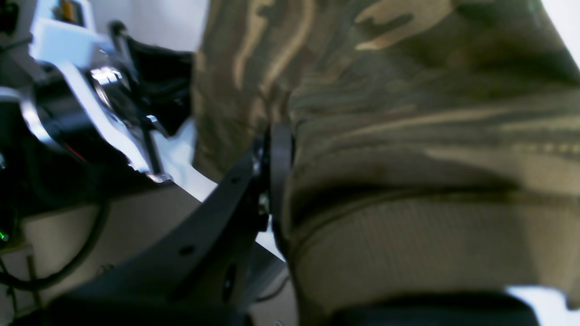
At what distance from the camera does the spot at pixel (253, 160) appear in meters? 0.094 m
Which object lies further away from the lens, the spot at pixel (195, 236) or the spot at pixel (168, 147)? the spot at pixel (168, 147)
Tell me if the spot at pixel (220, 256) is beyond 0.032 m from the camera. True or false? true
Report the depth value at the spot at pixel (129, 280). Give it in meters. 0.049 m
